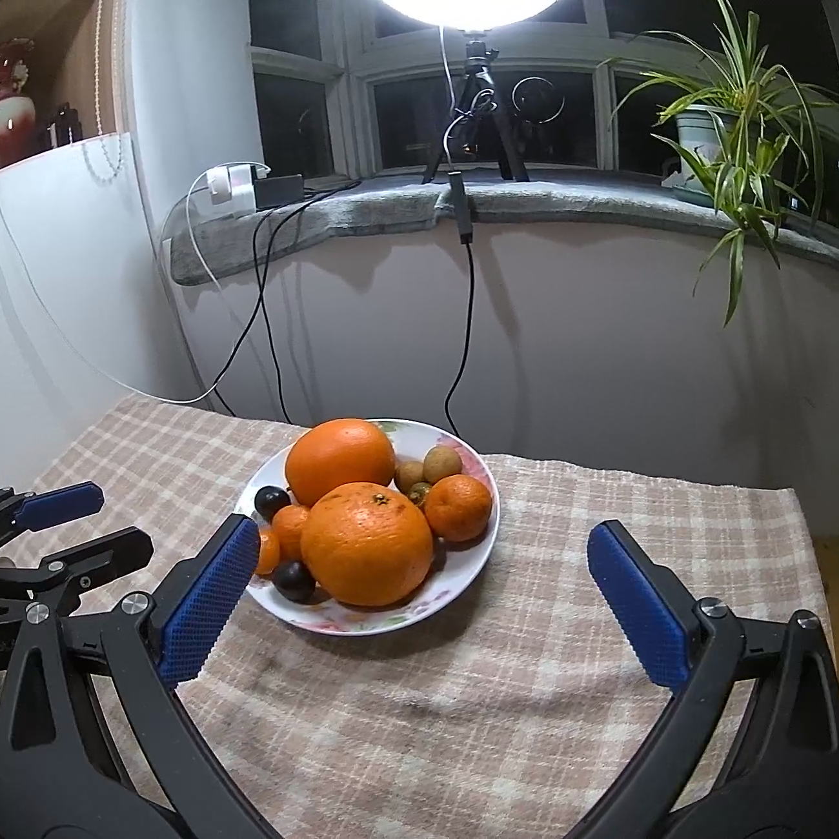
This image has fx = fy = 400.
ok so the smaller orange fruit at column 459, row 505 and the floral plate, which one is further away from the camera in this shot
the floral plate
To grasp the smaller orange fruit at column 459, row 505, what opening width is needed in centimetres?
about 4 centimeters
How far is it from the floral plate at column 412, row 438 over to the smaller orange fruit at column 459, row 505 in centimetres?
about 10 centimeters
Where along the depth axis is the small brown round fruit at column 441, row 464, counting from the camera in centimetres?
about 26 centimeters
